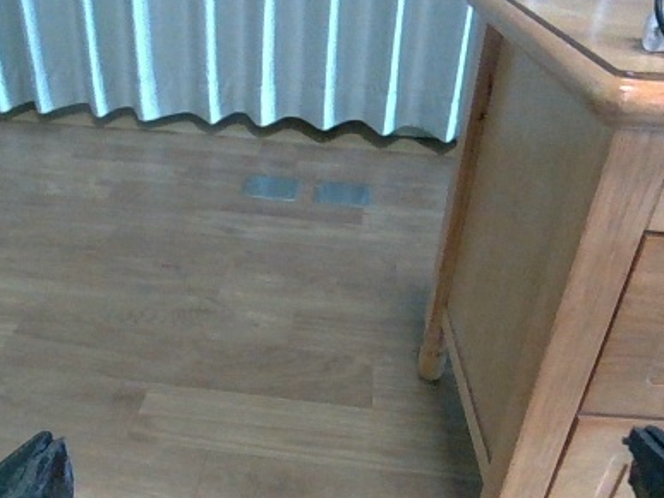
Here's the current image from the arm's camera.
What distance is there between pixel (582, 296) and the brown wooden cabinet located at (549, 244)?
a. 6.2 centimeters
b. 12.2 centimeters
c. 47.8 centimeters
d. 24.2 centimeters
a
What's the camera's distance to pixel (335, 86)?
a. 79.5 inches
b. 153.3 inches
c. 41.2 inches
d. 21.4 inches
a
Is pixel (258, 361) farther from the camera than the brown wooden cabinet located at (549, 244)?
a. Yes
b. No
a
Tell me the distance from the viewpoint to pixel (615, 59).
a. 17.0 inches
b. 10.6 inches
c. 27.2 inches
a
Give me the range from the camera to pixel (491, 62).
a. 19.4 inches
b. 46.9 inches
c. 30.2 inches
c
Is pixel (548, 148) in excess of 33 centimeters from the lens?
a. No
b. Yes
b
